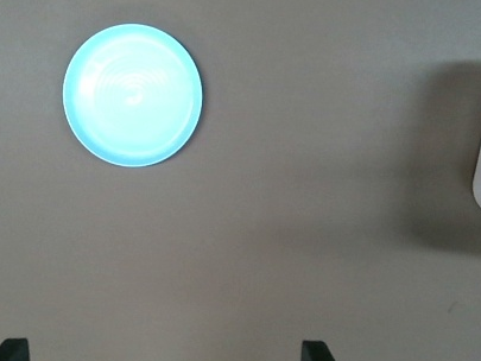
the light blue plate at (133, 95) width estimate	18.3 cm
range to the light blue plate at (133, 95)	61.5 cm
